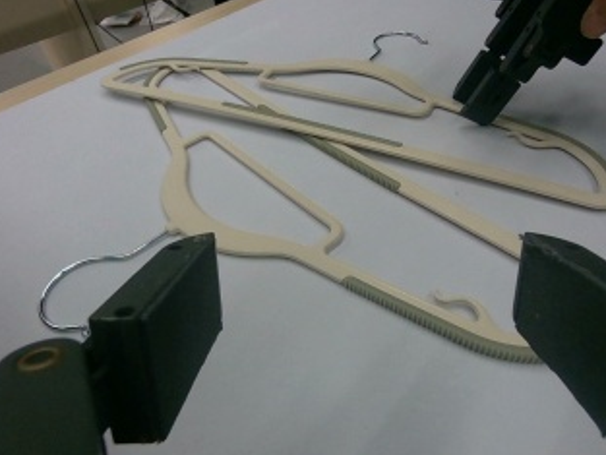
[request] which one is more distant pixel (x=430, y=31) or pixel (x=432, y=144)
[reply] pixel (x=430, y=31)
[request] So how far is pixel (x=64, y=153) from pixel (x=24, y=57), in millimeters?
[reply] 2154
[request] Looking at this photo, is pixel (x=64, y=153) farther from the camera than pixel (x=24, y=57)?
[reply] Nope.
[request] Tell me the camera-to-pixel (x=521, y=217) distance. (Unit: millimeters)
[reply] 239
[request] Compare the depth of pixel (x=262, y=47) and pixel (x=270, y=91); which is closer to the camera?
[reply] pixel (x=270, y=91)
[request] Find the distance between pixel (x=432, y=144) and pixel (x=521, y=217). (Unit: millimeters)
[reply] 87
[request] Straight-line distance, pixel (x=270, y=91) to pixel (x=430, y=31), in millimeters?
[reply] 200
